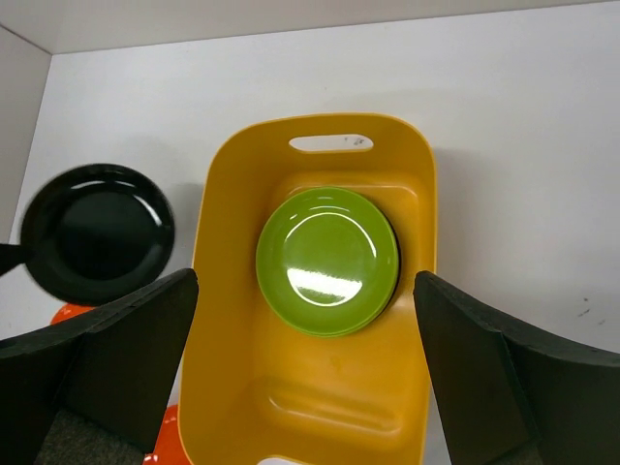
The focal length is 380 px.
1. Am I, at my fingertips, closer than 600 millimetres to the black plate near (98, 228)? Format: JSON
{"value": true}
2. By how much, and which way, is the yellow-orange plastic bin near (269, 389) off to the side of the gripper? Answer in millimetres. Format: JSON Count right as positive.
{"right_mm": -48}
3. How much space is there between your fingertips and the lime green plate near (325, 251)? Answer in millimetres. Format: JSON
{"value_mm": 247}
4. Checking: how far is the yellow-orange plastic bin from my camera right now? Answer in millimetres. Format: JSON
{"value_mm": 417}
